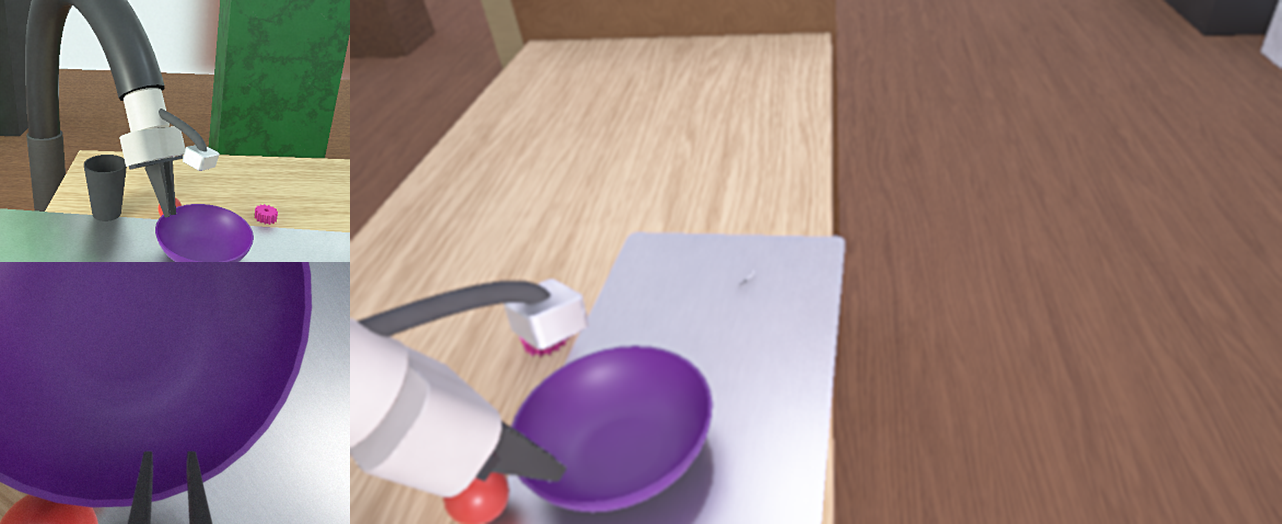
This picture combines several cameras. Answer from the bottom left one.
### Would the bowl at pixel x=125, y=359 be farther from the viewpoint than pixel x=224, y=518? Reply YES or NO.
NO

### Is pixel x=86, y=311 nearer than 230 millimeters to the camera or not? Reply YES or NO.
YES

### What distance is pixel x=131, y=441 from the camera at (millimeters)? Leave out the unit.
128

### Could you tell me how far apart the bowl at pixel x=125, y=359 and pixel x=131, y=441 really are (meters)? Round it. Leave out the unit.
0.04

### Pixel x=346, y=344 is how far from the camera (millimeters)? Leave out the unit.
164

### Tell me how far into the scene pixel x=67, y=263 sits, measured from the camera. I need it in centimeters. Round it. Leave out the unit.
13

